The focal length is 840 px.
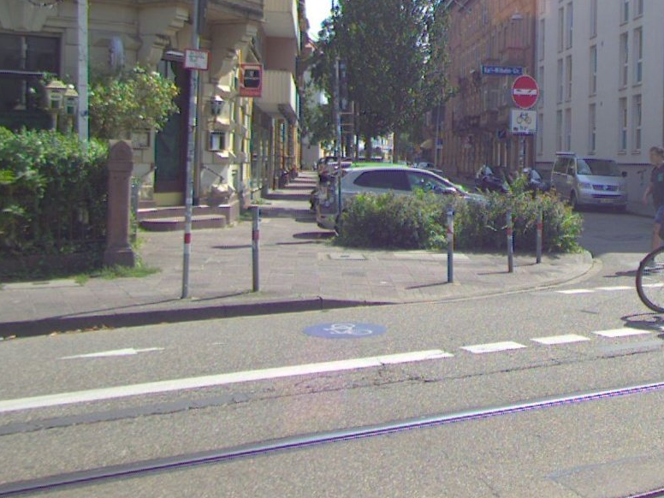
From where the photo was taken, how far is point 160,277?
10.2m

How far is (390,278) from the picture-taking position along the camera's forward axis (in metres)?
10.5

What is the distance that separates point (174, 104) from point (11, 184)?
8.00m

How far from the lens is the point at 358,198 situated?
49.7ft

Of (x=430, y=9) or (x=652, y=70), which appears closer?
(x=430, y=9)

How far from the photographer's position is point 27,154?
10.3m

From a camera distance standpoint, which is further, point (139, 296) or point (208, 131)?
point (208, 131)

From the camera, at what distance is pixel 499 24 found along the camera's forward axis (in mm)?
57278

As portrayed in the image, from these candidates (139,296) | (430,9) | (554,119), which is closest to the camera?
(139,296)

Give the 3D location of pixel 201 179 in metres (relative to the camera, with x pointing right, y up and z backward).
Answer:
(-2.69, 1.44, -18.33)

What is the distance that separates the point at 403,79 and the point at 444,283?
1597 cm

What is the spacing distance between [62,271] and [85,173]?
1.13 meters

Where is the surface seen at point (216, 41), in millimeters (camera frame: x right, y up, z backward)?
(-2370, 4169, -17771)

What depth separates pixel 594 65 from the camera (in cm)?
3753

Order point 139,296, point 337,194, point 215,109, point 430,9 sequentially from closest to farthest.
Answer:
point 139,296 → point 337,194 → point 215,109 → point 430,9

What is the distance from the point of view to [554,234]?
1421cm

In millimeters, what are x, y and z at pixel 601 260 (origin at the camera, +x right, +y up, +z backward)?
(4345, -201, -13185)

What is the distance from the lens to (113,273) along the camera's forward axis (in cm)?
1044

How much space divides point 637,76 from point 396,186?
2022 cm

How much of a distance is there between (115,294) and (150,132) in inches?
338

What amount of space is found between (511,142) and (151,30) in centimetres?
4114

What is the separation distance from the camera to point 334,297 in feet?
29.8

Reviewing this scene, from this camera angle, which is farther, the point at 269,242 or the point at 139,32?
the point at 139,32
